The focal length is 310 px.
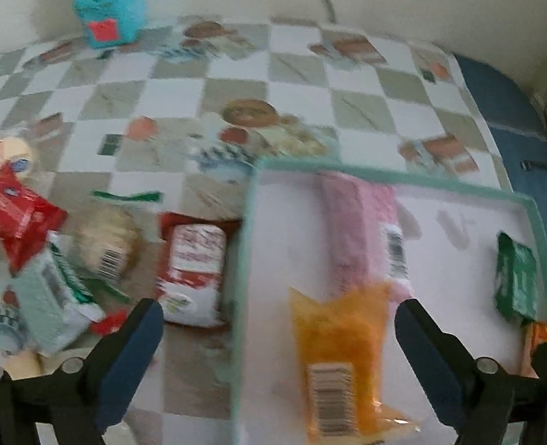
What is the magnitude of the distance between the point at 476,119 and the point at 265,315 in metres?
0.352

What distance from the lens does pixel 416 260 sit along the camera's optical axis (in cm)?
22.7

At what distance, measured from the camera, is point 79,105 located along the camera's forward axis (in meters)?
0.268

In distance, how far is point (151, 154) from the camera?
0.811ft

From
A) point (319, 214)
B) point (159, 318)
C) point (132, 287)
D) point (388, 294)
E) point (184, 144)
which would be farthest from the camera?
point (184, 144)

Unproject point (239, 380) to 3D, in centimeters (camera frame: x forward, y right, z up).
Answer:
(16.2, -2.0, -9.2)

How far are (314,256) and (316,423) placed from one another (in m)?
0.116

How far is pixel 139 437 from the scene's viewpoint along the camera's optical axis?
15.4cm

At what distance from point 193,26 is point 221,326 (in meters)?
0.372

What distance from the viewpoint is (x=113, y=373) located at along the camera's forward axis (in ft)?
0.221

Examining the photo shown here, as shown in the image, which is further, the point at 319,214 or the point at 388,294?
the point at 319,214

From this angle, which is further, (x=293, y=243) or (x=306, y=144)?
(x=306, y=144)

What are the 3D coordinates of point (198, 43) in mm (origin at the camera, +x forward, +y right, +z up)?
(325, -94, 221)

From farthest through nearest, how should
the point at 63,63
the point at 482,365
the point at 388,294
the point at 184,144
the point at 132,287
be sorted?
the point at 63,63, the point at 184,144, the point at 132,287, the point at 388,294, the point at 482,365

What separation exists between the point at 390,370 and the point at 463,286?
0.098 metres

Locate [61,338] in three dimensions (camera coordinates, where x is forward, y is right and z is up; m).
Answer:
(0.156, -0.140, -0.077)

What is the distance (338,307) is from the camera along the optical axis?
16.6 centimetres

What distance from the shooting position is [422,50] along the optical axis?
35.8 cm

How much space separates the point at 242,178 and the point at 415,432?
24.2 cm

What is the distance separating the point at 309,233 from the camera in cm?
22.7

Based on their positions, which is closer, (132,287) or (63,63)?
(132,287)

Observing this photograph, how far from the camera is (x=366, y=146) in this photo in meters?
0.272

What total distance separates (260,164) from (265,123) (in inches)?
2.94
